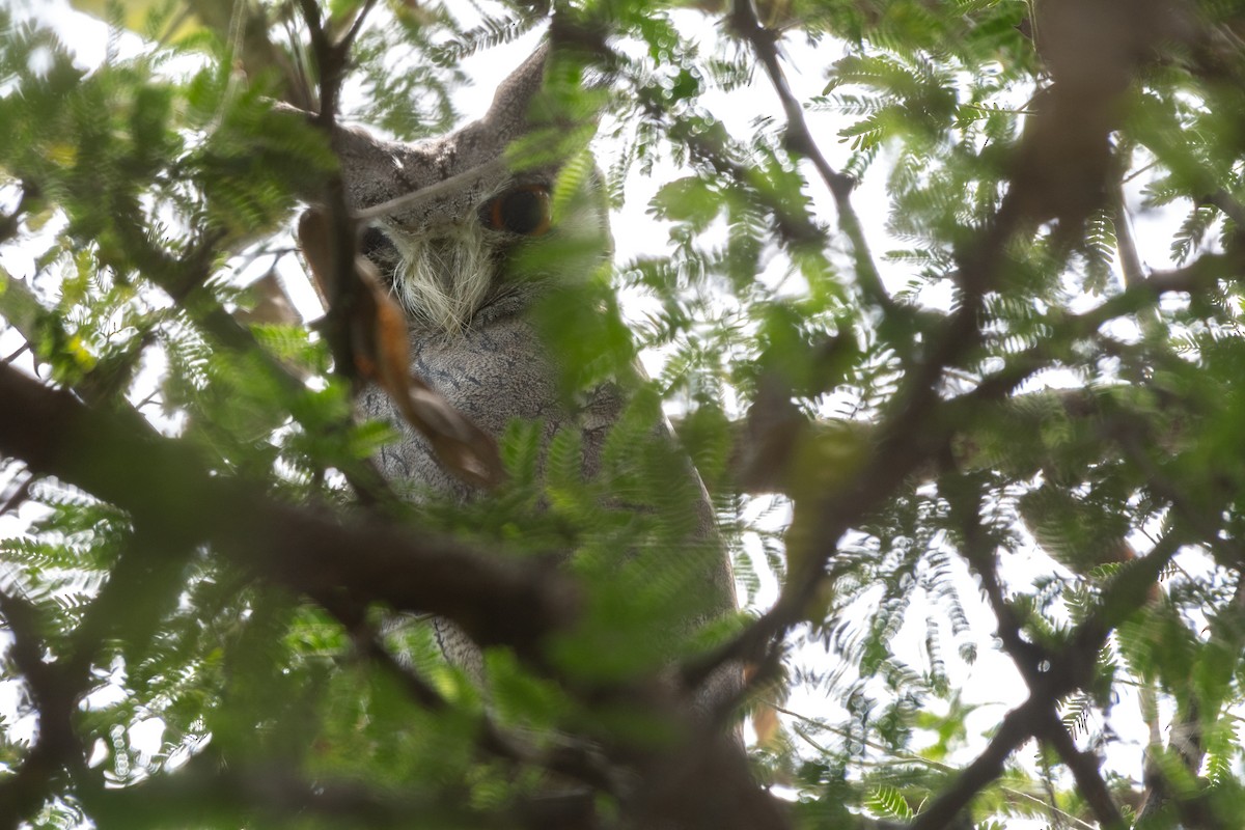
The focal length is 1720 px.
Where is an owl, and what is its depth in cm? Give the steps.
Position in the image: (481, 297)
Edge pixels: (442, 142), (706, 699)
Size in the image = sqrt((706 - 442)^2 + (699 - 142)^2) = 616 px
Actual size ≈ 20.0 cm
Depth = focal length * actual size / size in the image = 1720 * 20.0 / 616 = 55.8 cm
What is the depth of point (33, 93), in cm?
35.0
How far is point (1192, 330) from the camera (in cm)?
40.1
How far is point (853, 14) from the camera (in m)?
0.41
